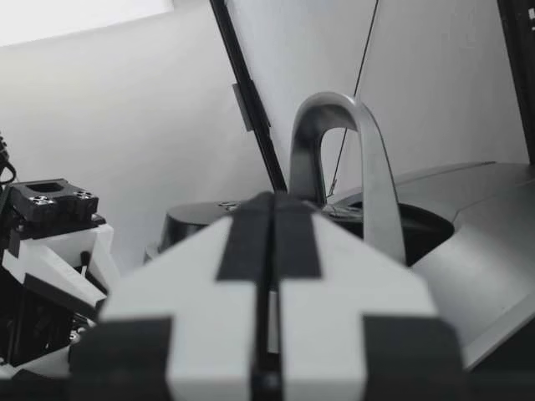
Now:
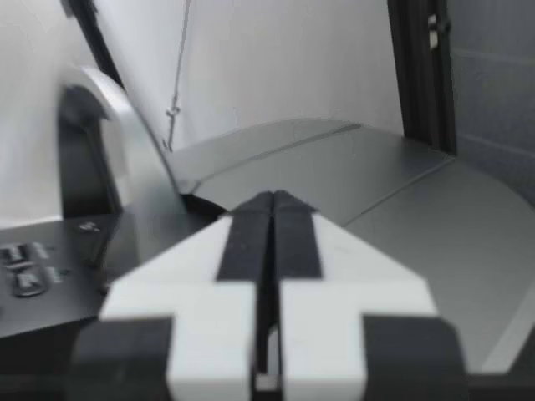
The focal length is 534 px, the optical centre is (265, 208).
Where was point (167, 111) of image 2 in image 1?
hidden
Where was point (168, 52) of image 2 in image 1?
[330, 147]
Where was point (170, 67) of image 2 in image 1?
[330, 159]
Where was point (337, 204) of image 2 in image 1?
[475, 189]
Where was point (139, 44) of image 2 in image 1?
hidden
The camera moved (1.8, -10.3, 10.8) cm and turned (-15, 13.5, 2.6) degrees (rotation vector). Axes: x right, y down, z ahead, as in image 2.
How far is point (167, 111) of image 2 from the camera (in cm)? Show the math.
Same point in image 1: hidden, so can't triangulate
Depth ≈ 65.6 cm
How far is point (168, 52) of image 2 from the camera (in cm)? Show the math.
Same point in image 1: (330, 147)
Lens distortion: small
Without the rotation = (330, 147) rotated by (15, -13.5, -2.6) degrees = (197, -3)
Shift in y = -3 - 52 = -55 px
Pixels from centre = -3 - 208 = -211 px
Depth = (focal length * move down - pixels from centre * move ahead) / shift = (534 * (-10.3) - (-211) * 10.8) / (-55) = (-5500.2 - (-2278.8)) / (-55) = -3221.4 / (-55) = 58.6 cm
